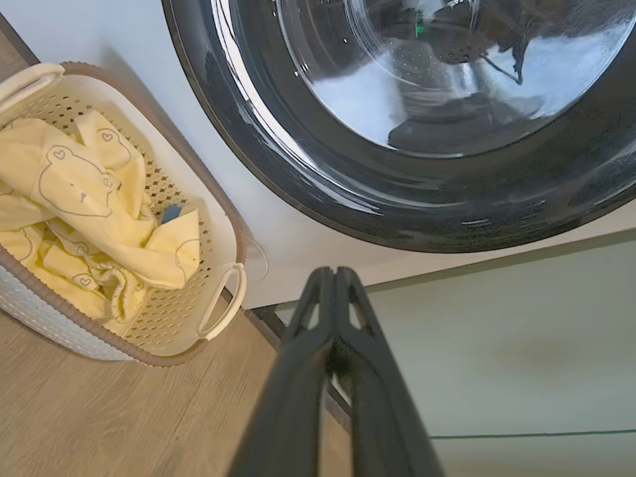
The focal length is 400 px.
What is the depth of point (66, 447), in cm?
43.8
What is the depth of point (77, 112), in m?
0.426
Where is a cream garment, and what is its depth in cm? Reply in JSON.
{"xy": [50, 181], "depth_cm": 37.1}
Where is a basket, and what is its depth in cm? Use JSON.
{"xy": [53, 91], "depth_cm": 38.8}
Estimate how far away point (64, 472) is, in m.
0.430
